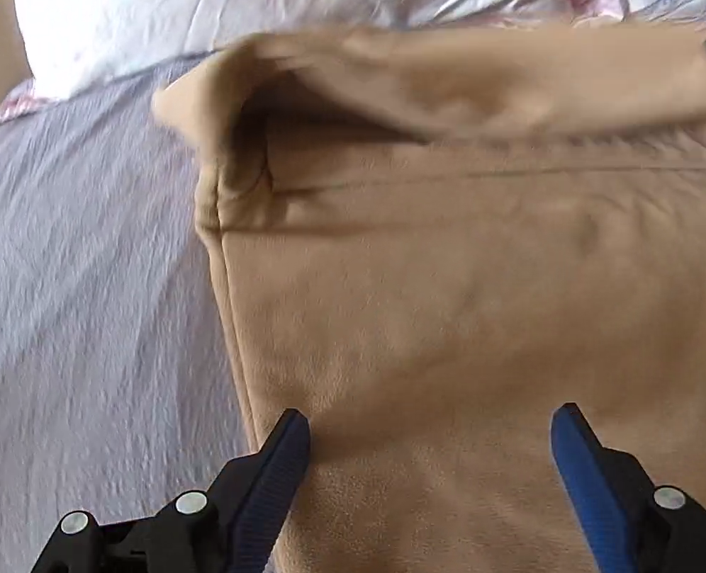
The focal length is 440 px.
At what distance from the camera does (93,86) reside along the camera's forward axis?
0.303m

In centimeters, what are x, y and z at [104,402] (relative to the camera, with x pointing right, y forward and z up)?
(-9.2, 13.7, -4.0)

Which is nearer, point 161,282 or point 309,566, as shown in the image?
point 309,566

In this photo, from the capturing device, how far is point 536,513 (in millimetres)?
106

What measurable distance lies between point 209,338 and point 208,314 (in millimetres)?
10

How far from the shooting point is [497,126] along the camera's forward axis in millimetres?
208

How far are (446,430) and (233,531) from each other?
0.074 meters

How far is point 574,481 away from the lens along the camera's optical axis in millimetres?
85

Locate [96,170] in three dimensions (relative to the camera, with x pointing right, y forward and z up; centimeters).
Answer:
(-16.0, 22.9, 7.0)

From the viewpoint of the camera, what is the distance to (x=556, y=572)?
3.71 inches

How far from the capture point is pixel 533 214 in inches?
6.96

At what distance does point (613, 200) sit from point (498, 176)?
0.060 metres

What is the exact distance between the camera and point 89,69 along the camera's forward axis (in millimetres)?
290

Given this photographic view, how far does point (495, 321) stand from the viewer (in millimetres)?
147

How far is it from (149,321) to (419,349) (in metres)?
0.102

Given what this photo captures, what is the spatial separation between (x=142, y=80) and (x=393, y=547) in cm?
35.3

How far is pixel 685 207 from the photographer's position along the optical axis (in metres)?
0.181

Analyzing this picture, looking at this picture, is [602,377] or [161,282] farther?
[161,282]

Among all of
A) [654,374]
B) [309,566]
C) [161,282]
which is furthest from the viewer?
[161,282]

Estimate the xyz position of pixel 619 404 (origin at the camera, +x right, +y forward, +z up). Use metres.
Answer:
(0.088, 0.124, -0.040)

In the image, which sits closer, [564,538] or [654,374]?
[564,538]

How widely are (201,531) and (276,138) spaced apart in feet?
0.579

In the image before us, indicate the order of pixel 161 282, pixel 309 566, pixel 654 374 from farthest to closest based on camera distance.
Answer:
pixel 161 282, pixel 654 374, pixel 309 566
